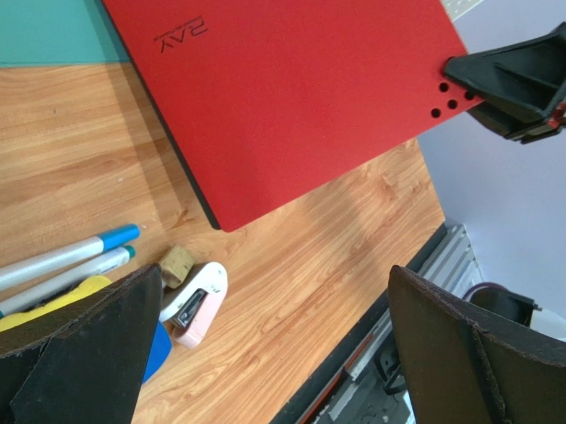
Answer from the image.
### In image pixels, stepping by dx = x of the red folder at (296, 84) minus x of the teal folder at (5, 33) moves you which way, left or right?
right

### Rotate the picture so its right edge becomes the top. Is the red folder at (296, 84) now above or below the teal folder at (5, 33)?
above

